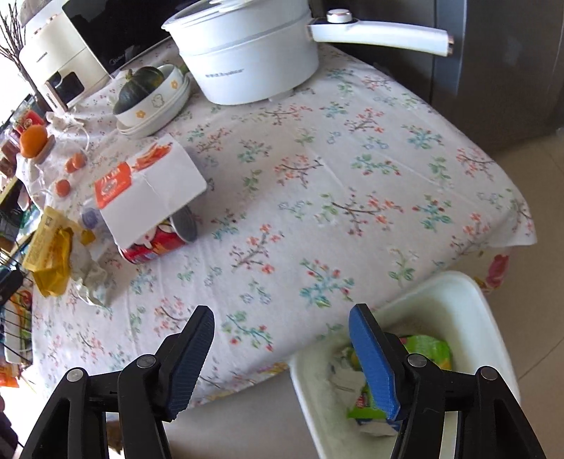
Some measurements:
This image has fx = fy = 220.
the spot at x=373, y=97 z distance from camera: 31 cm
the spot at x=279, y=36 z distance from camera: 27 cm
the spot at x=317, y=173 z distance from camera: 28 cm
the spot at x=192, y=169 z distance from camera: 26 cm
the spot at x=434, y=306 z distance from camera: 27 cm
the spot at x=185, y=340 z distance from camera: 8 cm
